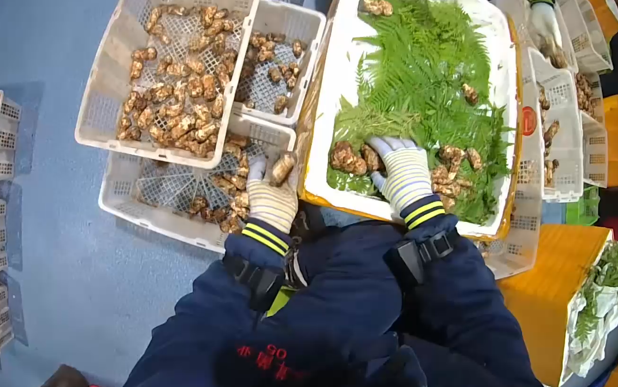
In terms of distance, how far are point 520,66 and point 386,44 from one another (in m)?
0.374

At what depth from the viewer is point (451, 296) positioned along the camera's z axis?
35.5 cm

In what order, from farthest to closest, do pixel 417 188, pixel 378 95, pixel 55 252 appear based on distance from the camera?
pixel 55 252 → pixel 378 95 → pixel 417 188

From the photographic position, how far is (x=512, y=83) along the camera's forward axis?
536 mm

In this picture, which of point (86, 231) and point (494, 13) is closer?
point (494, 13)

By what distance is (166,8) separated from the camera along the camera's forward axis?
0.627 m

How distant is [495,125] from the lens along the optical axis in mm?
565

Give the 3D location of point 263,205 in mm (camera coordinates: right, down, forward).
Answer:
(-72, 19, 458)

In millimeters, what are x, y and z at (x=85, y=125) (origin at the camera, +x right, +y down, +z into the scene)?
(-510, -142, 500)

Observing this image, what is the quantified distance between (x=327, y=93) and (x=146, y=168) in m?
0.665

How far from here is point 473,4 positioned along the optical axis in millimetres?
540

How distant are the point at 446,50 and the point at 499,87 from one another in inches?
6.65

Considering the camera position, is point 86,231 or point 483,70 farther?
point 86,231

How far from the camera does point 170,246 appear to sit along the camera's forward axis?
843 millimetres

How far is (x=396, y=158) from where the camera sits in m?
0.457

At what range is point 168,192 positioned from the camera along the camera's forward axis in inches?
32.77

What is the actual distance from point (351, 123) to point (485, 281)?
0.358m

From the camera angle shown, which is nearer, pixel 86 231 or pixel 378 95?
pixel 378 95

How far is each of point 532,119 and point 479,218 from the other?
458 mm

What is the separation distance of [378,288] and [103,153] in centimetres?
94.1

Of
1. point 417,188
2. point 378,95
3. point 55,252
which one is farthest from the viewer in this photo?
point 55,252

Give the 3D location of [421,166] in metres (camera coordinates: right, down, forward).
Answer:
(0.188, -0.043, 0.456)

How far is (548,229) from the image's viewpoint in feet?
3.247
